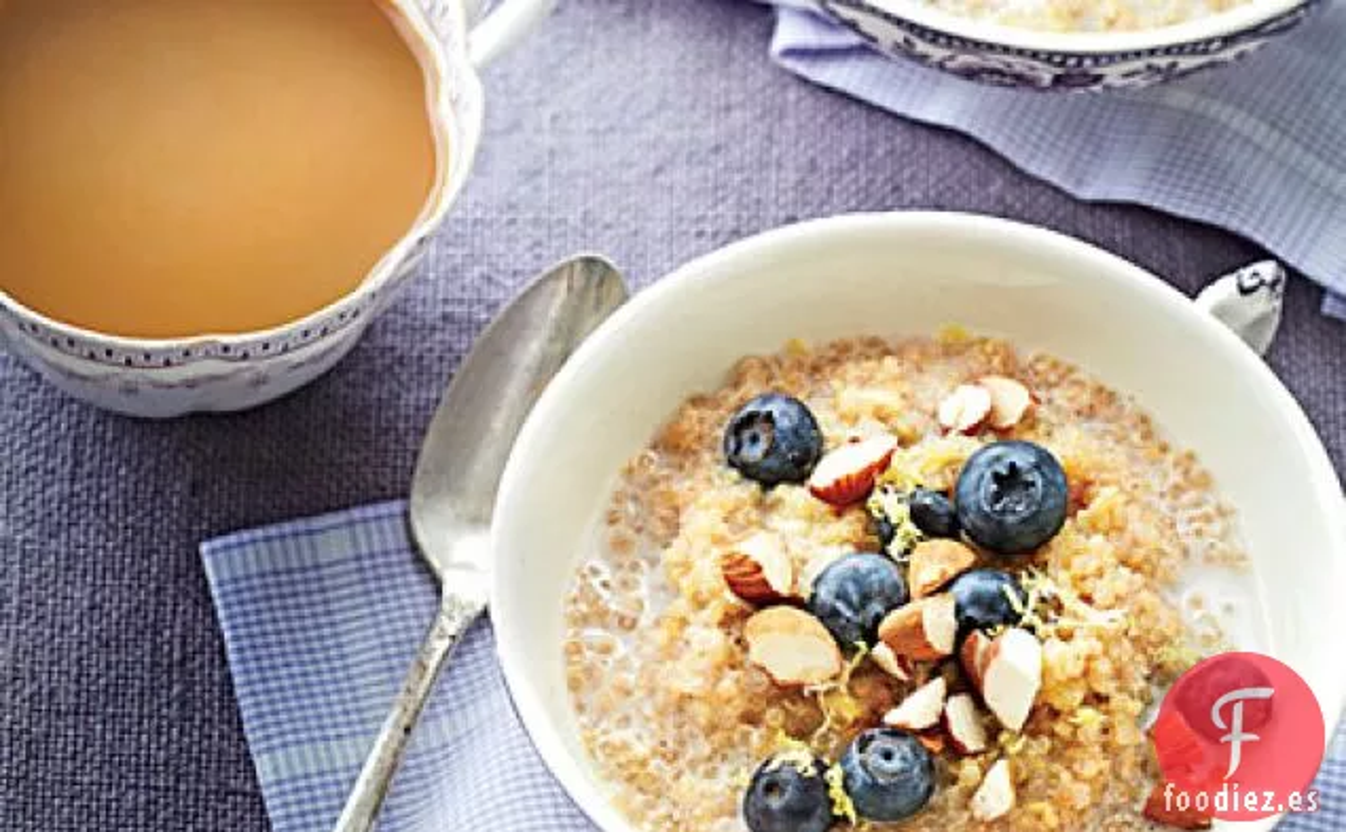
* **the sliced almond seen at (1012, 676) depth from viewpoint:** 19.0 in.
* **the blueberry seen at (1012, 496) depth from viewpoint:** 19.4 in.
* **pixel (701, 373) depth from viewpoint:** 21.2 in.
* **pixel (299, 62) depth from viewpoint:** 21.9 in.
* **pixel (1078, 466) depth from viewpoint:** 20.1 in.
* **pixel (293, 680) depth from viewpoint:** 21.8 in.
